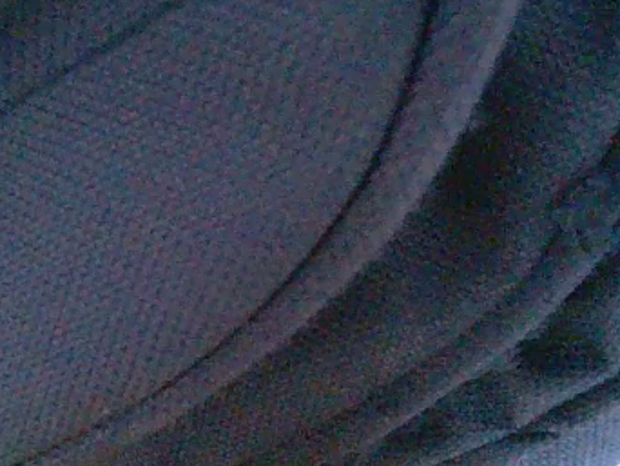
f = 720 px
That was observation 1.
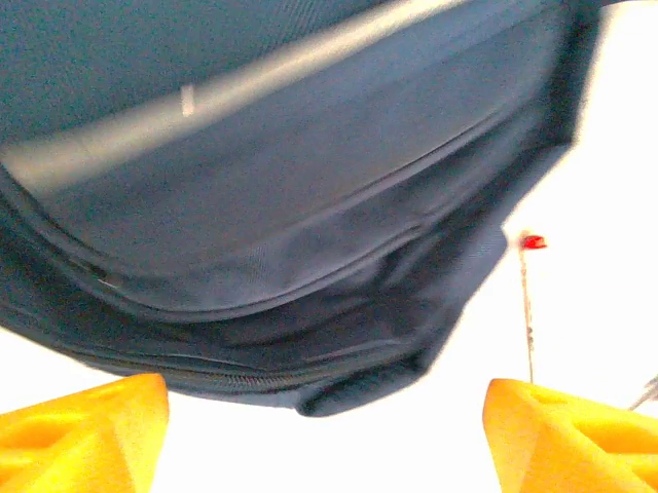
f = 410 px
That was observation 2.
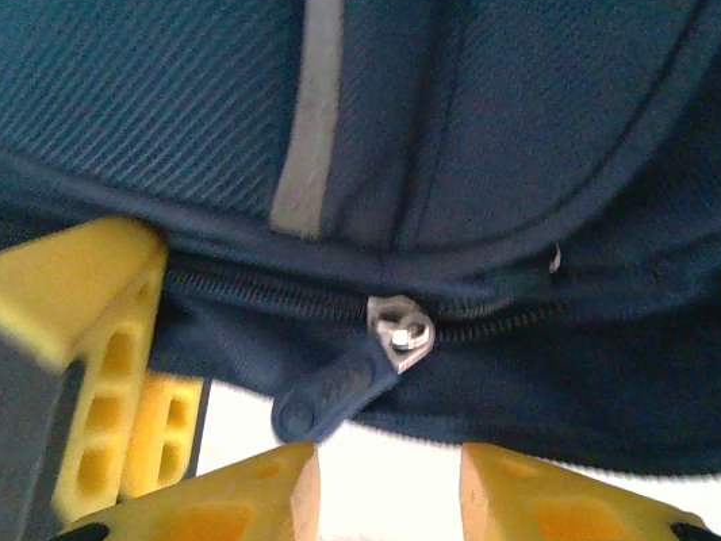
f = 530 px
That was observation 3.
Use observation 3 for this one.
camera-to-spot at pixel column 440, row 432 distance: 0.109 metres
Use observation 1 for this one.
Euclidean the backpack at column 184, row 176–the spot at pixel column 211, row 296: 0.013 metres
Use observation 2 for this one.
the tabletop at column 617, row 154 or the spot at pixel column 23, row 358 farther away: the tabletop at column 617, row 154
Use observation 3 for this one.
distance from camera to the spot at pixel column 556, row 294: 0.099 metres
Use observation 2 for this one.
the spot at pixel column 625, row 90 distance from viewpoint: 0.272 metres
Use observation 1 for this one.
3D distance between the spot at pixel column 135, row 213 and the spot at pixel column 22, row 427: 0.030 metres
